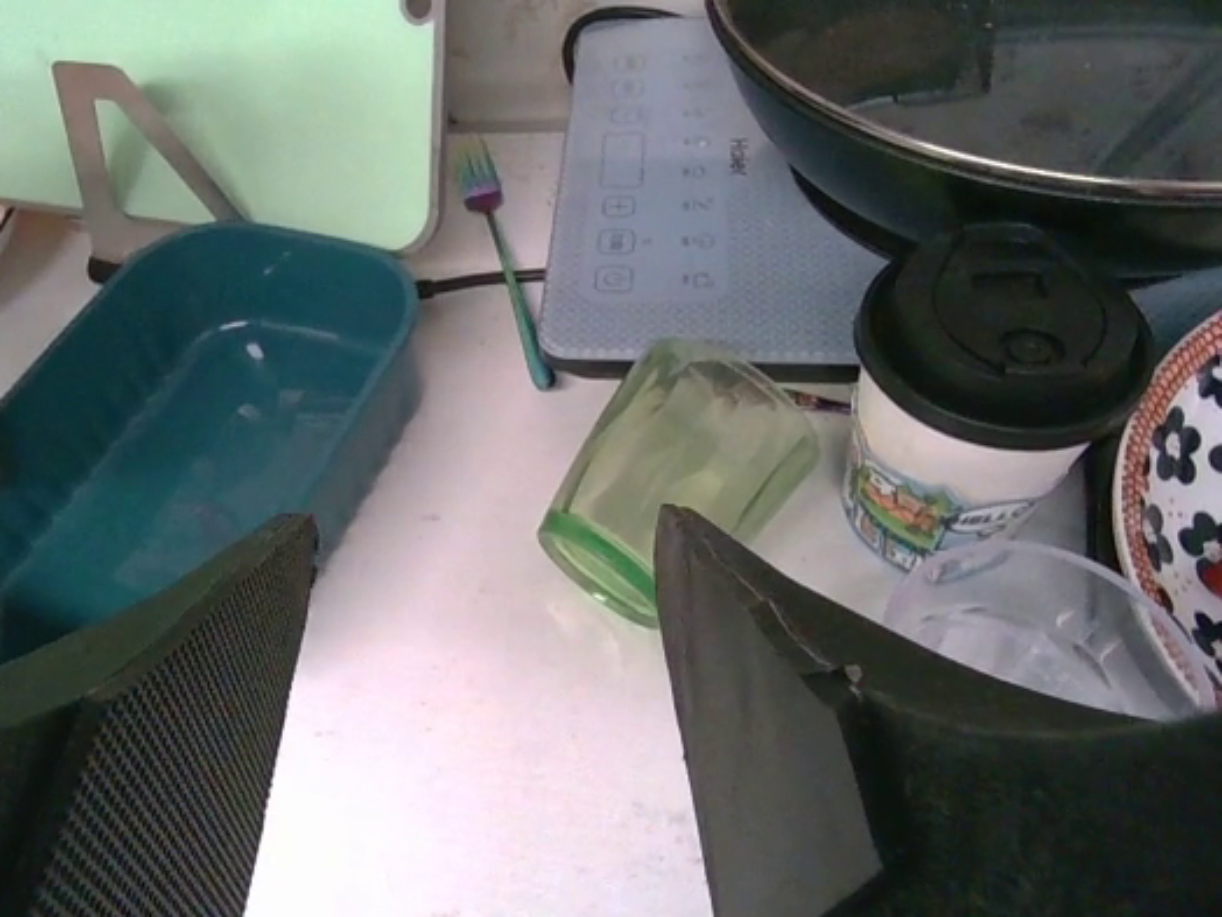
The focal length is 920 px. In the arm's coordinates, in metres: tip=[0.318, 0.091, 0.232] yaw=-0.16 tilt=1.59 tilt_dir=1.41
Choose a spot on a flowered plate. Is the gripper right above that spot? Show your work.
Flowered plate: pixel (1169, 465)
Where the gripper would land: (567, 889)
Gap right in the picture ≈ 0.224 m
Gap up in the picture ≈ 0.117 m
Picture right, in the arm's axes = (cos(yaw), sin(yaw)) = (cos(-0.16), sin(-0.16)) = (0.987, -0.159)
Picture up, in the arm's axes = (-sin(yaw), cos(yaw)) = (0.159, 0.987)
Move = gap right × picture right + gap up × picture up = 0.224 × (0.987, -0.159) + 0.117 × (0.159, 0.987) = (0.240, 0.080) m
Target = tip + move = (0.318, 0.091) + (0.240, 0.080) = (0.558, 0.171) m
Distance to move = √(0.240² + 0.080²) = 0.253 m
Lined up (within 0.02 m)? 0.253 ≥ 0.02, so no
